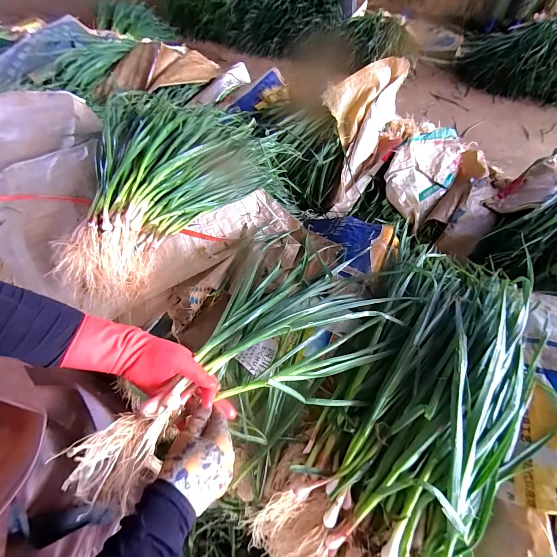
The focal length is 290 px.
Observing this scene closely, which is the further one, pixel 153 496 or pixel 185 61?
pixel 185 61

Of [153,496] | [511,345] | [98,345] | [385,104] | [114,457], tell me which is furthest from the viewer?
[385,104]

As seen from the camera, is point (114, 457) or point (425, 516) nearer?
point (114, 457)

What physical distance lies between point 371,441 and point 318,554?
161 mm

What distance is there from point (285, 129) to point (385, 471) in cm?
99.7

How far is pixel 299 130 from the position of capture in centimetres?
103.9

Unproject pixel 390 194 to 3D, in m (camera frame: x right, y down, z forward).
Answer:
(0.371, -0.278, 0.966)

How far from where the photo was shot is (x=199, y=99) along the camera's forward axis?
118.1 centimetres

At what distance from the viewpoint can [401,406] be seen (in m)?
0.46

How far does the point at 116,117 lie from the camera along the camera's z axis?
0.85 metres

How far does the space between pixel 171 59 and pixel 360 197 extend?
3.736ft

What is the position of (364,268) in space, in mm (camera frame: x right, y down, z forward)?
(198, -24, 673)

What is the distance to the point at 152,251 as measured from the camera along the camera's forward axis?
2.243 feet

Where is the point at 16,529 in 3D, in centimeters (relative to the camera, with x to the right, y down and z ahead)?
(-24.5, 23.4, 27.3)

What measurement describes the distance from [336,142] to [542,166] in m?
0.71

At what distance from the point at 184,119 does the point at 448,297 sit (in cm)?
79.8

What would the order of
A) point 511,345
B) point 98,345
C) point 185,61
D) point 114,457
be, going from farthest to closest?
1. point 185,61
2. point 511,345
3. point 98,345
4. point 114,457

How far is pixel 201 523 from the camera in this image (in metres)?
0.82

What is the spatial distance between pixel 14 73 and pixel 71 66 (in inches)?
12.67

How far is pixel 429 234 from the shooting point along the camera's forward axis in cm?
94.3

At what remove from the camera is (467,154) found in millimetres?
1092

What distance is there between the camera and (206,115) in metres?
0.85

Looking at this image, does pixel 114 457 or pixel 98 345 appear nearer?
pixel 114 457
